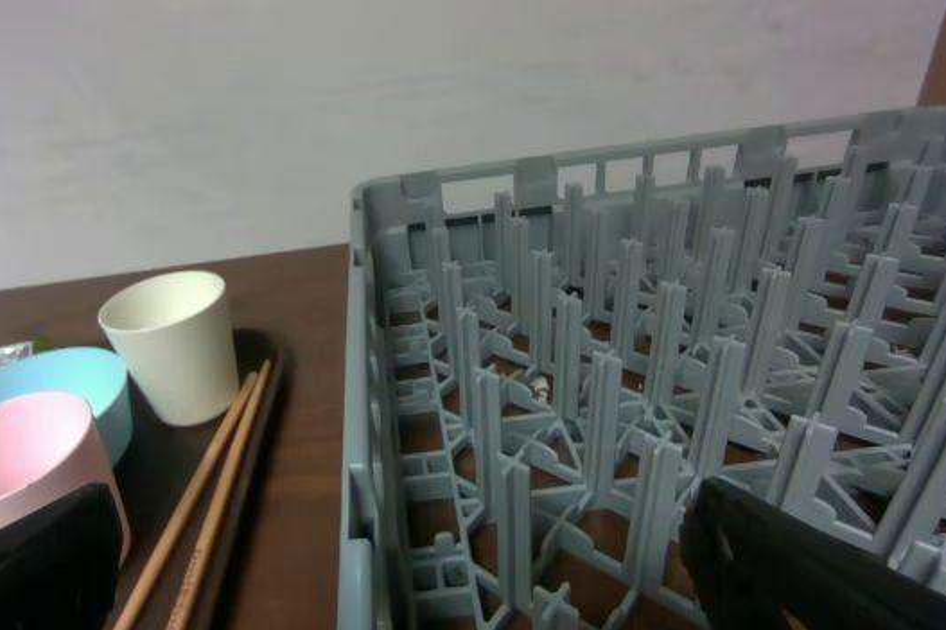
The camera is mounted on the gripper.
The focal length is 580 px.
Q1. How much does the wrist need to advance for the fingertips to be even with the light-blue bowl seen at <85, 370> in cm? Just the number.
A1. 26.5

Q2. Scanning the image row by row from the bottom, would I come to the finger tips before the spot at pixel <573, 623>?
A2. no

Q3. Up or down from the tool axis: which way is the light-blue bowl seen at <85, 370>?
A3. down

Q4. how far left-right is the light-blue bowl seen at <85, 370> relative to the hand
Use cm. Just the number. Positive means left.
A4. +20.7

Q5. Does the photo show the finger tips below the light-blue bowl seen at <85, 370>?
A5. yes

